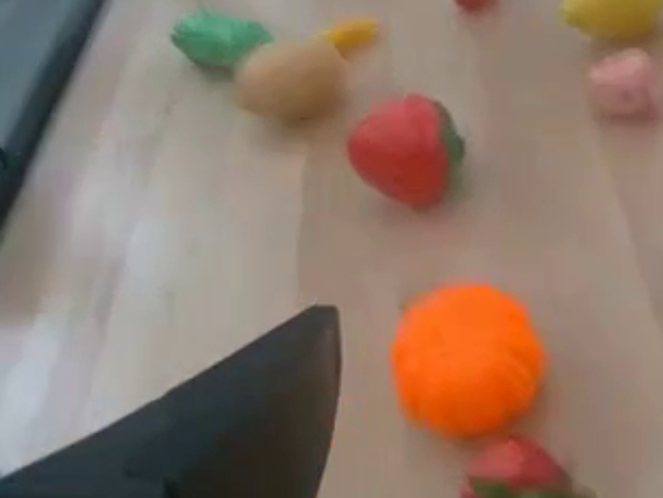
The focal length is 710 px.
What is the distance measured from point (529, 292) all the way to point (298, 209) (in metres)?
0.127

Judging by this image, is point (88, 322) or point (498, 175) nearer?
point (498, 175)

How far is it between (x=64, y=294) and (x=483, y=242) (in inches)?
8.42

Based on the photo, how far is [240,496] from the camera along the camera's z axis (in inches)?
2.62

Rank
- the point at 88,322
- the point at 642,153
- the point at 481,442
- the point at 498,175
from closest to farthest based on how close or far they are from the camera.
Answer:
the point at 481,442
the point at 642,153
the point at 498,175
the point at 88,322

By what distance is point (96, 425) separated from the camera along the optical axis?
315mm

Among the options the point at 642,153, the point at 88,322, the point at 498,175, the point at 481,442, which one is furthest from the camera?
the point at 88,322

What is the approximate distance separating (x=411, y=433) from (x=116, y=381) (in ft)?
0.464

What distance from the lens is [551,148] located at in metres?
0.299

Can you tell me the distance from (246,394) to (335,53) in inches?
12.44

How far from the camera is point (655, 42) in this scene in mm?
310

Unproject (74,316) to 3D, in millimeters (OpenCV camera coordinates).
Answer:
(-118, 31, 365)

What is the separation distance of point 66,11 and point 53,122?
0.143 m

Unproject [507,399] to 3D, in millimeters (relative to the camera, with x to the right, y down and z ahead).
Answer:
(56, 47, 218)

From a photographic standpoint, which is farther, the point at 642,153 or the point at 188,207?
the point at 188,207

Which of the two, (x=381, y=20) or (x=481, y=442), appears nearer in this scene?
(x=481, y=442)

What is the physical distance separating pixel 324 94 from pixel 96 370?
0.169 meters

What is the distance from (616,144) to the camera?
0.932 ft

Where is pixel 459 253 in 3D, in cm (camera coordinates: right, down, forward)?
(5.3, 0.2, 28.6)

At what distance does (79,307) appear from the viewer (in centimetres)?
36.7

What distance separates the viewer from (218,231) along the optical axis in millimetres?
359

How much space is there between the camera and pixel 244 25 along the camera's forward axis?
42.5 centimetres

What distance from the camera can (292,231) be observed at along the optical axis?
1.105 feet
